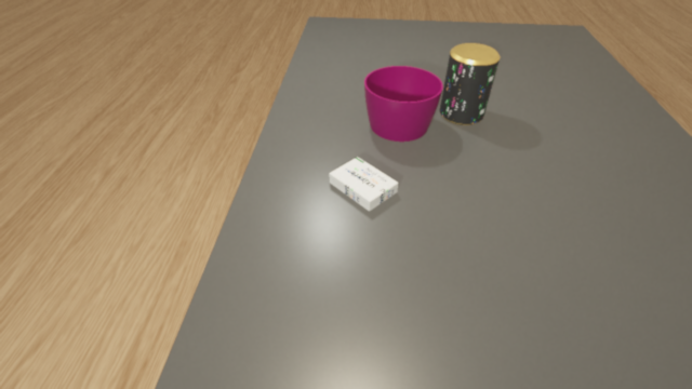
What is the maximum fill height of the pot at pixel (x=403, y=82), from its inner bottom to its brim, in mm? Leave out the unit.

73

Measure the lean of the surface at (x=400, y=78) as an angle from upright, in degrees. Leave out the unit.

7

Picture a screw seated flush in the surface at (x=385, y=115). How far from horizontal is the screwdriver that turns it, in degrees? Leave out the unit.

8

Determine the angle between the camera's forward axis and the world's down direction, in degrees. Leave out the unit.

48

